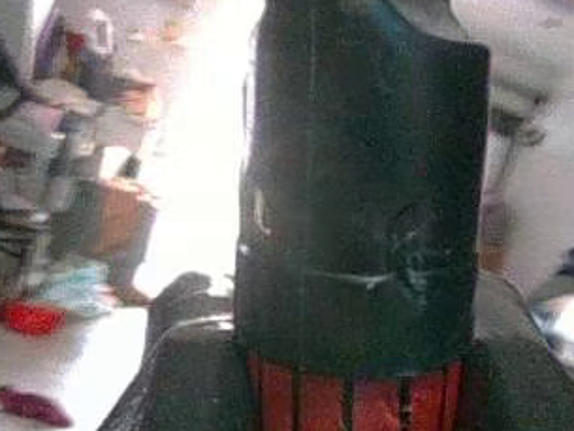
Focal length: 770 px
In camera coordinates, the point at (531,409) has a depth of 6.5 cm.
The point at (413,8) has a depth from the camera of 6.5 cm.
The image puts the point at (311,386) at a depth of 6.8 cm.
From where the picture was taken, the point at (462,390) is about 7.2 cm away.
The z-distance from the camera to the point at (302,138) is 6.6 cm.
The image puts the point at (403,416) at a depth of 6.8 cm.
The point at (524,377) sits 6.8 cm from the camera.
